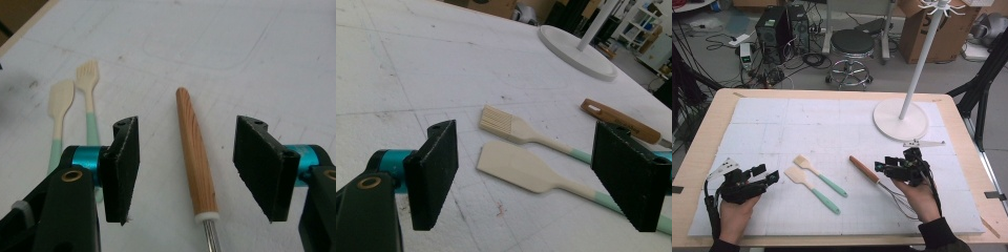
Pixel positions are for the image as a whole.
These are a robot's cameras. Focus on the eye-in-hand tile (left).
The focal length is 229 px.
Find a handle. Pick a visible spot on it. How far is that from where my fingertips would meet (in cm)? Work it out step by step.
Where the fingertips would meet: at (182, 138), depth ~ 11.2 cm
Handle: at (195, 152), depth ~ 17.7 cm
Ahead = object depth - fingertip depth = 17.7 - 11.2 = 6.5 cm
Right of the fingertips ~ 1.6 cm
Down from the fingertips ~ 1.5 cm
Straight-line distance = sqrt(ahead**2 + right**2 + down**2) = sqrt(6.5**2 + 1.6**2 + 1.5**2) = 6.9 cm
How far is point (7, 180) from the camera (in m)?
0.265
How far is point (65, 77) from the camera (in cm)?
33.4
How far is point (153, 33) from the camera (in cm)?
31.1
